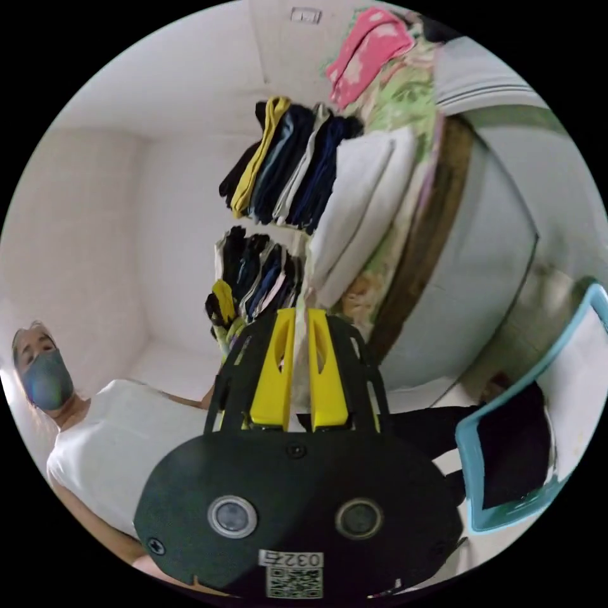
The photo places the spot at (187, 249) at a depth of 1.44 m.
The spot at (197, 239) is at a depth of 1.40 m.
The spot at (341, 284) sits 0.26 m from the camera.
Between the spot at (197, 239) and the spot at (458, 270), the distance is 1.81 m.
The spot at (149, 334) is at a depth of 1.91 m.
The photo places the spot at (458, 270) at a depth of 0.22 m.
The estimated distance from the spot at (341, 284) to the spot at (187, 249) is 1.75 m.
